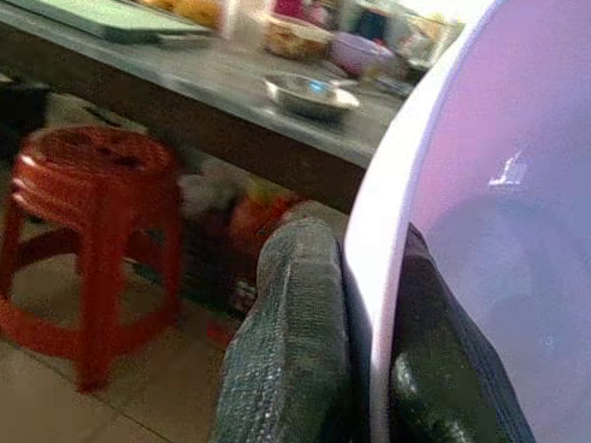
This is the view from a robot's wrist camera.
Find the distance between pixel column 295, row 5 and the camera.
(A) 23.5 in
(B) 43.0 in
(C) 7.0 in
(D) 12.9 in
B
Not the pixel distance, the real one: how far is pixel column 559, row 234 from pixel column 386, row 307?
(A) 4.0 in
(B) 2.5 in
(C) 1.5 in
A
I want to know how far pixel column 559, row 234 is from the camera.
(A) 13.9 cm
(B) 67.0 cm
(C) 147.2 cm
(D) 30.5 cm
A
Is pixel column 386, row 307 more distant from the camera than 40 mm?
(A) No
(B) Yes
B
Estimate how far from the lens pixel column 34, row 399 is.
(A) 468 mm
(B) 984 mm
B
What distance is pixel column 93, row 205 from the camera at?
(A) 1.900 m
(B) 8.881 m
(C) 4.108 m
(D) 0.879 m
D
